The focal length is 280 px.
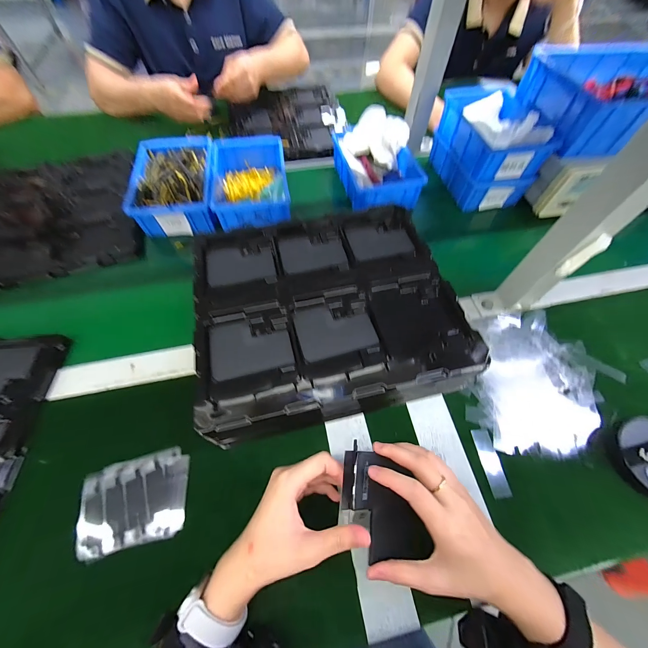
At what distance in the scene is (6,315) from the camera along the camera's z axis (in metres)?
0.493

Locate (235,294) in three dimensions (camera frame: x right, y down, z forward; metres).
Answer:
(-0.115, -0.039, 0.373)

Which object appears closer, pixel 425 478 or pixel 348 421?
pixel 425 478

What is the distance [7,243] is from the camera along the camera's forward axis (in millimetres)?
519

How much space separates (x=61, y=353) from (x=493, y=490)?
1.948 ft

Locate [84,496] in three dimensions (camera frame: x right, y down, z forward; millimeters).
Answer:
(-268, 193, 319)

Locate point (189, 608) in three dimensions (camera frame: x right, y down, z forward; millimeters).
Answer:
(-106, 226, 226)

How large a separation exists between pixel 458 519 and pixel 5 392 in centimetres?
54.7

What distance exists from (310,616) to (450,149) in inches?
29.75

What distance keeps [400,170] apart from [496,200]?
0.205 m

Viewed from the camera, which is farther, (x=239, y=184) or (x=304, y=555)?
(x=239, y=184)

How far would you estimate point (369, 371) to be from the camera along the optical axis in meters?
0.317

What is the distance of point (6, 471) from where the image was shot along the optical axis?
0.328 metres

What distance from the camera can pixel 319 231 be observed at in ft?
1.402

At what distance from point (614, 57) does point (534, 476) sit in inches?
30.18

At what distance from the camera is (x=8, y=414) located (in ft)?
1.177

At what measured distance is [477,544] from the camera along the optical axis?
23.4cm

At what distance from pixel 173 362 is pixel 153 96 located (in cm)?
64.4

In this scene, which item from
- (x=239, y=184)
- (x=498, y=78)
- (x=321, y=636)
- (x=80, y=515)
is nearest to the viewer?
(x=321, y=636)

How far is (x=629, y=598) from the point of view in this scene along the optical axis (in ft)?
3.242

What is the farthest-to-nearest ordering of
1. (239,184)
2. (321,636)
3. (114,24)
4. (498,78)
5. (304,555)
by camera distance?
(498,78)
(114,24)
(239,184)
(321,636)
(304,555)

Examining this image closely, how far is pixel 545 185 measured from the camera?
0.527 meters

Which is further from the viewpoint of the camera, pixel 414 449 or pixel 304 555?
pixel 414 449
